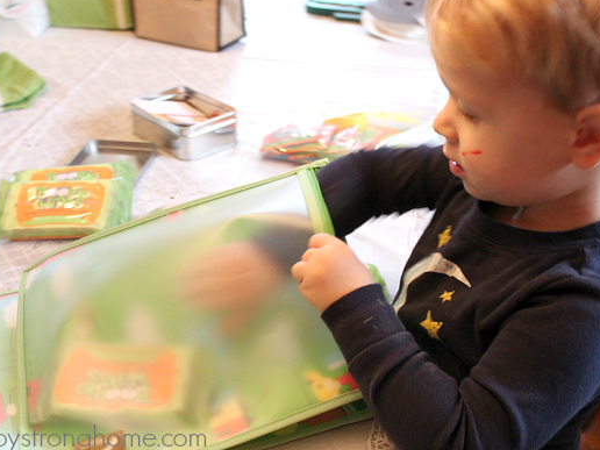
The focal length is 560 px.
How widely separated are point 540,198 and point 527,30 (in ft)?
0.39

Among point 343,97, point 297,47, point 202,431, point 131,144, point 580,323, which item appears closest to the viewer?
point 580,323

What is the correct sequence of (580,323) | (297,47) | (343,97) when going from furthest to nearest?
(297,47) > (343,97) > (580,323)

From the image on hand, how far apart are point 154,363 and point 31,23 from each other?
1001mm

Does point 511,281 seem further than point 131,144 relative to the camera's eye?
No

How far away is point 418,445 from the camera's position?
38cm

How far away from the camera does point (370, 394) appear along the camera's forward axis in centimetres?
40

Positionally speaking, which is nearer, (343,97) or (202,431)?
(202,431)

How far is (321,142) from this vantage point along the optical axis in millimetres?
853

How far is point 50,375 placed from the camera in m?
0.46

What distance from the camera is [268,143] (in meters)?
0.88

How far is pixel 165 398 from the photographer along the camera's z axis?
0.45 meters

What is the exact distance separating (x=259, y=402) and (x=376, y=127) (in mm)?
553

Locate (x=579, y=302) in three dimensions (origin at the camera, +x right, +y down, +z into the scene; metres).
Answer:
(0.18, 0.05, 0.36)

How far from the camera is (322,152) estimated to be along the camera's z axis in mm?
846

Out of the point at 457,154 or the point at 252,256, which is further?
the point at 252,256

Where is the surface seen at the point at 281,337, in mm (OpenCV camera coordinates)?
(-15, 96, 472)

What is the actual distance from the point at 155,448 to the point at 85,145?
557 mm

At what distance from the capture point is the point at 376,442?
18.3 inches

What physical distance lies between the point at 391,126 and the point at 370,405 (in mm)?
585

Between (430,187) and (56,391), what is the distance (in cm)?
39

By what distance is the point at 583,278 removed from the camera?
366 millimetres

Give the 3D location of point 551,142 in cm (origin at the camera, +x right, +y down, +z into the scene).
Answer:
(16, -5, 35)
